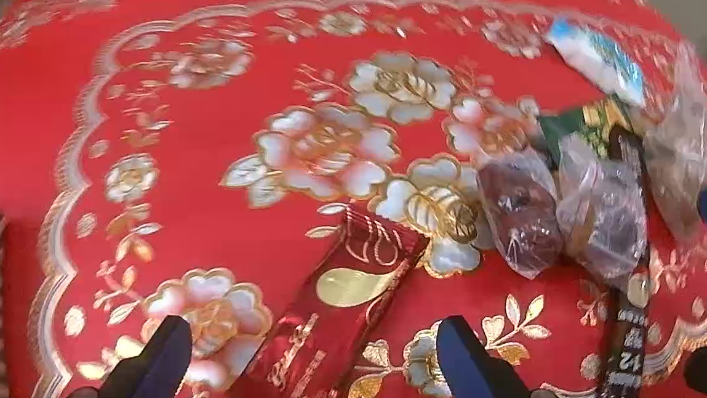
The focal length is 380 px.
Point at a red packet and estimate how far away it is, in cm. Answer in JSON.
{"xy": [341, 302], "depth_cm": 12.4}
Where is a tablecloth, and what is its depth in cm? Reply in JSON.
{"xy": [170, 76], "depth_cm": 19.4}
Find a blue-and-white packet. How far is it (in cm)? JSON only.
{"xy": [596, 57], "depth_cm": 18.0}
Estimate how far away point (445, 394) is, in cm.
11.8
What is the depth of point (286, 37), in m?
0.207
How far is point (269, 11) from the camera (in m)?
0.222
